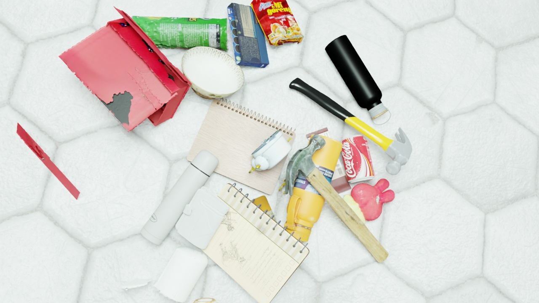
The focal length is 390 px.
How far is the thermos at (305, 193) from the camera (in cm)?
86.1
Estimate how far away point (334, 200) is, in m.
0.818
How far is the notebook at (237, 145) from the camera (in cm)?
89.9
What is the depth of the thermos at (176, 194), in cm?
83.9
